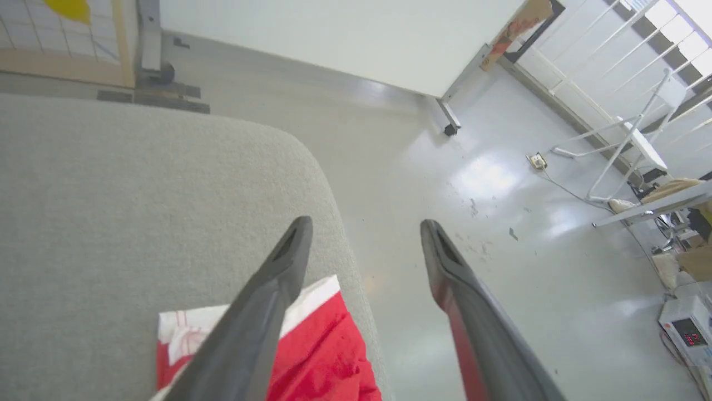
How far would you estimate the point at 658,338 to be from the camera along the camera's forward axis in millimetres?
1165

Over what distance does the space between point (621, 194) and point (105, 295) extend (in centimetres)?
277.4

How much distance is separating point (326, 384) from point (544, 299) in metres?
1.068

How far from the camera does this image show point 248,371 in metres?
0.060

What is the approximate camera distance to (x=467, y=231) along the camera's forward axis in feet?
3.320

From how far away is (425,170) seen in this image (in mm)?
1101

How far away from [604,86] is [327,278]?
3.334m

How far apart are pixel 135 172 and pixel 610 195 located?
101.10 inches

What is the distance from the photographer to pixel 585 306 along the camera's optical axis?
1064 millimetres

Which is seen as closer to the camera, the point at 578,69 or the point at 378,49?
the point at 378,49

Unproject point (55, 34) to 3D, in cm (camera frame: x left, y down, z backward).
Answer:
(62.1, -34.0, -52.6)

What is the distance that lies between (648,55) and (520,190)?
2.030 metres

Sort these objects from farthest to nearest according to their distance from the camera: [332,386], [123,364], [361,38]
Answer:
1. [361,38]
2. [332,386]
3. [123,364]

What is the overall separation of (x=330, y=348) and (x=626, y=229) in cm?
220.1

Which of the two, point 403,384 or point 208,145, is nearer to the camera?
point 208,145

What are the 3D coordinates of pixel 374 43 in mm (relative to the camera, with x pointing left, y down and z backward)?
(-65, -552, -971)

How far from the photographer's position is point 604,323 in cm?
105.1

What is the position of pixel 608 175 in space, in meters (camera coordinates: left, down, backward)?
(-1.934, -0.179, -2.063)

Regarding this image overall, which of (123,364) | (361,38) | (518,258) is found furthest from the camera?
(518,258)

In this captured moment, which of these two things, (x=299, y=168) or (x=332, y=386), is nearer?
(x=332, y=386)

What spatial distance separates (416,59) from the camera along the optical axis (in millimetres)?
1084

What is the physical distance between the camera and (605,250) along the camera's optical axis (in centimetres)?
138.8

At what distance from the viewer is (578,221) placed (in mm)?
1444
